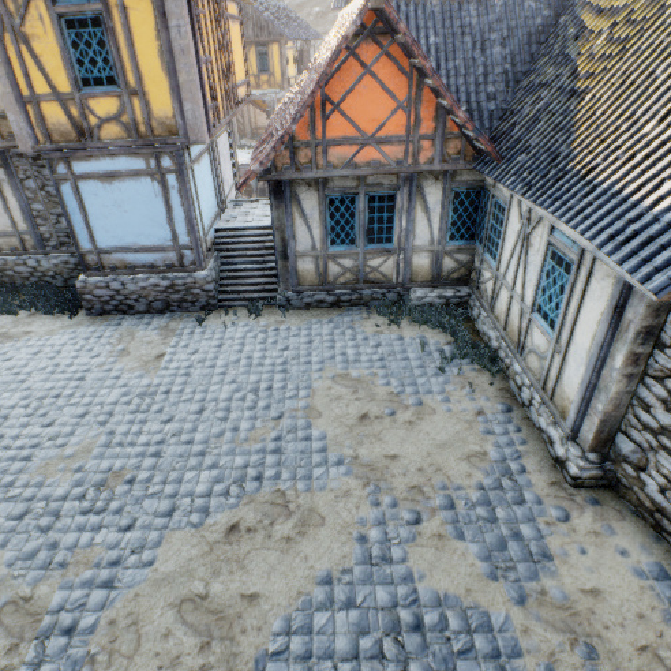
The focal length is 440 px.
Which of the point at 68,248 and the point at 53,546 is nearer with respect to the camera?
the point at 53,546

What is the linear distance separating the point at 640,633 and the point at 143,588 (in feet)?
18.6

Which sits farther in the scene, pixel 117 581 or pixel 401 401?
pixel 401 401

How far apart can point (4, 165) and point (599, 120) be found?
12.8m

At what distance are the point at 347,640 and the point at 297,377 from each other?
14.7ft

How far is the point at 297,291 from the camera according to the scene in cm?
1064

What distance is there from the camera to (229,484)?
6723 mm

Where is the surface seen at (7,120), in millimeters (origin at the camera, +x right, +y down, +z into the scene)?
(-7487, -4901, 9045)

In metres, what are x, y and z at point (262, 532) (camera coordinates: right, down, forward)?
(-1.02, 2.66, 6.12)

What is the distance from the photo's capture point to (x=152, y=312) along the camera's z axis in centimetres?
1074

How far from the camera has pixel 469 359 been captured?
9.11m

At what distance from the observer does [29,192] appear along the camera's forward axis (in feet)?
34.7

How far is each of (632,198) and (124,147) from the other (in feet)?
29.2

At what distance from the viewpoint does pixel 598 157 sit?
6002 mm

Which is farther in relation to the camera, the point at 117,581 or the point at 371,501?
the point at 371,501

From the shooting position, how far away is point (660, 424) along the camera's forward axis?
5.70 m

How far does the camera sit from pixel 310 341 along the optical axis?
31.8ft

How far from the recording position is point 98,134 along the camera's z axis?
8.56m

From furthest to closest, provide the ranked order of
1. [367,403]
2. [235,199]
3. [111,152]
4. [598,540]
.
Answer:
[235,199], [111,152], [367,403], [598,540]

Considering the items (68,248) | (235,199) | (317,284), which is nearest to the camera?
(317,284)

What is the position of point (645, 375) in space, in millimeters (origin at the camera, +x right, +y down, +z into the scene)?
(3798, 464, 5757)

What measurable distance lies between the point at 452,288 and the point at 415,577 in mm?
6701

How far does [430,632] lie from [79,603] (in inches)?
164
